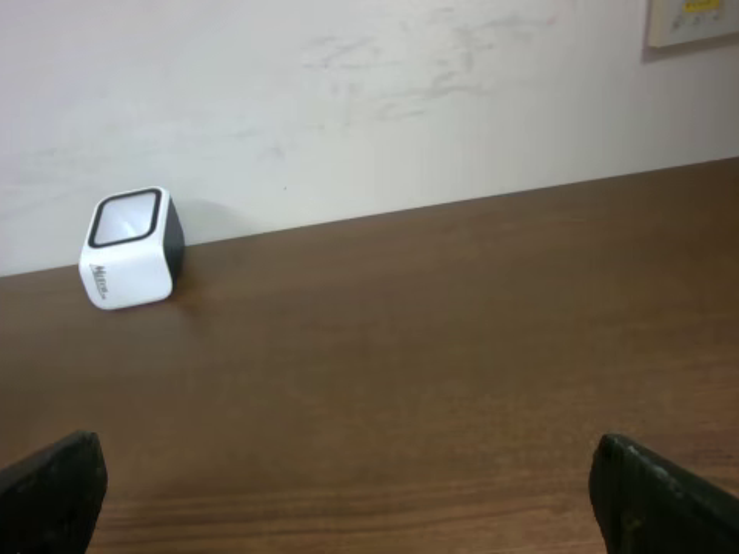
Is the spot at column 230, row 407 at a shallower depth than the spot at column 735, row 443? No
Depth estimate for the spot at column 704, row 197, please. The z-distance from the camera to the spot at column 704, row 197 is 21.4 inches.
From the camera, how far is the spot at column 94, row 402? The photo places the spot at column 94, row 402 at a depth of 15.5 inches.
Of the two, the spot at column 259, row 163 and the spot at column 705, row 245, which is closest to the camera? Comparing how far the spot at column 259, row 163 and the spot at column 705, row 245 are from the camera, the nearer is the spot at column 705, row 245.
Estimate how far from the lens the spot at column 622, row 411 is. The spot at column 622, row 411 is at a depth of 12.3 inches.
